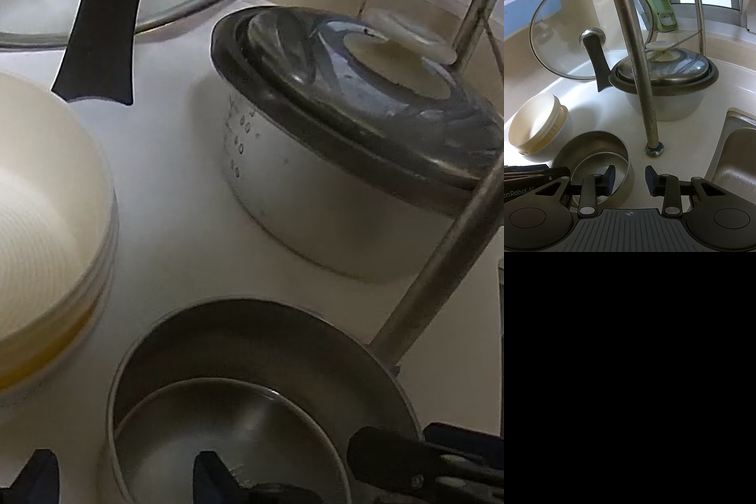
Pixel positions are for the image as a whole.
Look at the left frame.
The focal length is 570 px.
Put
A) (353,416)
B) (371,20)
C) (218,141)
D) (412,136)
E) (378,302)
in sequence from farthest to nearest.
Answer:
(218,141) > (378,302) > (371,20) > (412,136) > (353,416)

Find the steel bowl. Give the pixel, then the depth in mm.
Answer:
[250, 444], 221 mm

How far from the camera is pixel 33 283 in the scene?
18.2 cm

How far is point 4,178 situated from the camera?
20.2 cm

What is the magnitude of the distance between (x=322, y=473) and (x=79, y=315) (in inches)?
4.98

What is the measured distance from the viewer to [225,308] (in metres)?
0.206

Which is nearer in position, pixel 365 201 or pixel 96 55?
pixel 365 201

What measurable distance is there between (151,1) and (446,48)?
0.880 feet

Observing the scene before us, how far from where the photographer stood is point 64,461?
0.625ft

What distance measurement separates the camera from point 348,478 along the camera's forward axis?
218 millimetres

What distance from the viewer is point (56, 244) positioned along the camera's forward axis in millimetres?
195

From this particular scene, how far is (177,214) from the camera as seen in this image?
1.011 ft

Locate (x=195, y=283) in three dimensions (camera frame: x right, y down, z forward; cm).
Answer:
(-2.7, 1.5, 27.7)

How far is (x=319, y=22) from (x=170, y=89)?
5.29 inches

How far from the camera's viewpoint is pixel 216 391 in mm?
225

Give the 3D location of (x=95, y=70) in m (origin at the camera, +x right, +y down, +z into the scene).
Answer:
(-0.095, -0.118, 0.344)

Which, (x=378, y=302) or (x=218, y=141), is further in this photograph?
(x=218, y=141)

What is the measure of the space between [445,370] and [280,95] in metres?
0.167
